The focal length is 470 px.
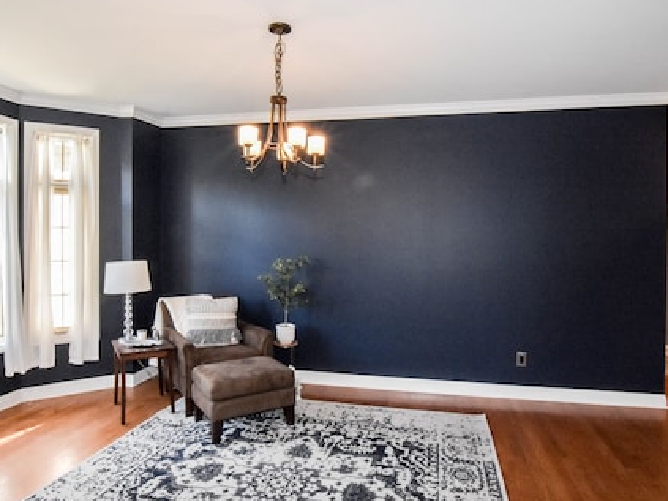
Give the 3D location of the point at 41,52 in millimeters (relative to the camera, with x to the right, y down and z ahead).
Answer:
(-2028, -1370, 3169)

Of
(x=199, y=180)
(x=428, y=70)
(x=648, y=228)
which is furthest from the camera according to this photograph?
(x=199, y=180)

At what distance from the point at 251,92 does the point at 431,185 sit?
1910 millimetres

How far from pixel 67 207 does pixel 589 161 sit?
4891mm

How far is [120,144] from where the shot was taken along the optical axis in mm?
4615

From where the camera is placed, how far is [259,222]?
4953 mm

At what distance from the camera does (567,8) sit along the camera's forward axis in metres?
2.57

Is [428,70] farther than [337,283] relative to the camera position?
No

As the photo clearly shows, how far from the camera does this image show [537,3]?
2.51m

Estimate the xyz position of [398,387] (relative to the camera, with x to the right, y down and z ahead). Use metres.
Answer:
(0.63, 1.35, 4.68)

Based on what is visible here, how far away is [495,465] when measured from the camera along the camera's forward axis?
316cm

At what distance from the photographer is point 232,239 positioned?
5.02 meters

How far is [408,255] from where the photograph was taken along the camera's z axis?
4651mm

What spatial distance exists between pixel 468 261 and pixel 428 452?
74.8 inches

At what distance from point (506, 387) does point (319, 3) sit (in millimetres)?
3712

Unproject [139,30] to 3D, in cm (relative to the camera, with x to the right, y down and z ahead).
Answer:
(-119, -135, 281)

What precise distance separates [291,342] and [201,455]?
1.46 m

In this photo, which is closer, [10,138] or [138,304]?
[10,138]

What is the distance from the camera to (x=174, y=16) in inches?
103

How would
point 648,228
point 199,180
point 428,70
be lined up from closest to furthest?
point 428,70
point 648,228
point 199,180

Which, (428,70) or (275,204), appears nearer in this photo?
(428,70)

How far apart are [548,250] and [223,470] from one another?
333cm

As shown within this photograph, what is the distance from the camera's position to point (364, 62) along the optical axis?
133 inches
